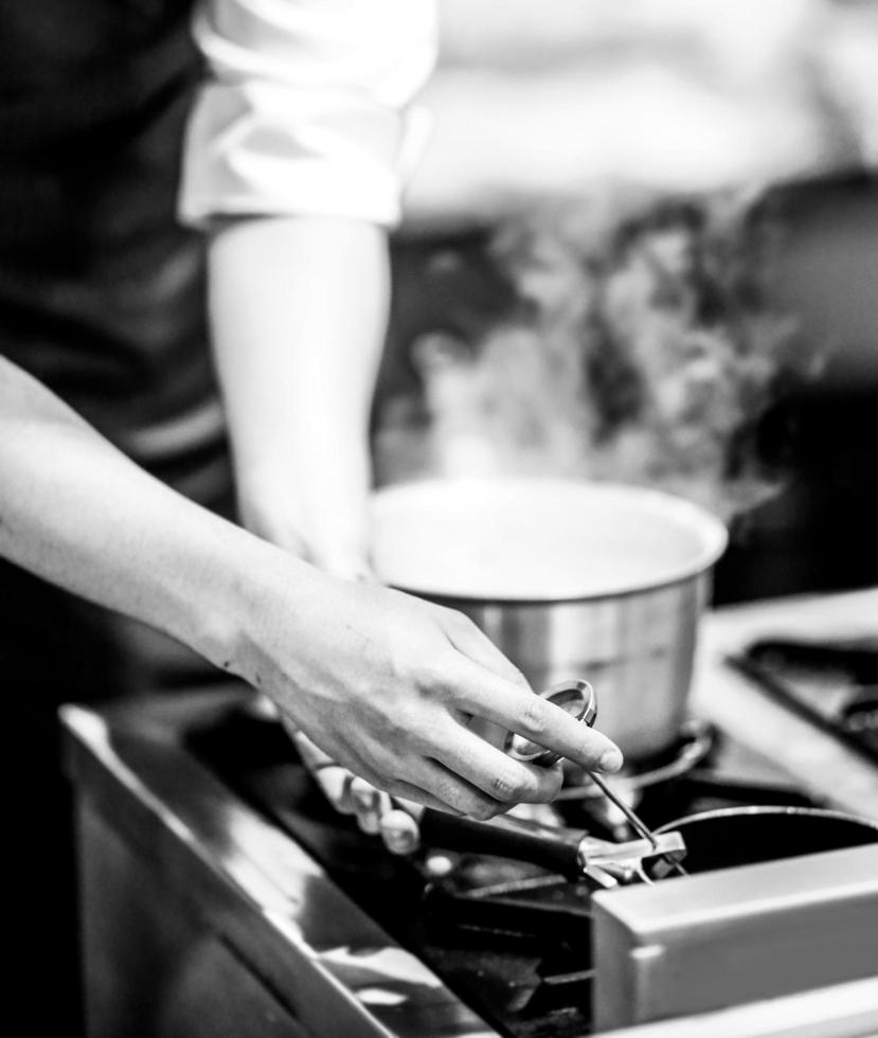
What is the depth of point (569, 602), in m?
2.298
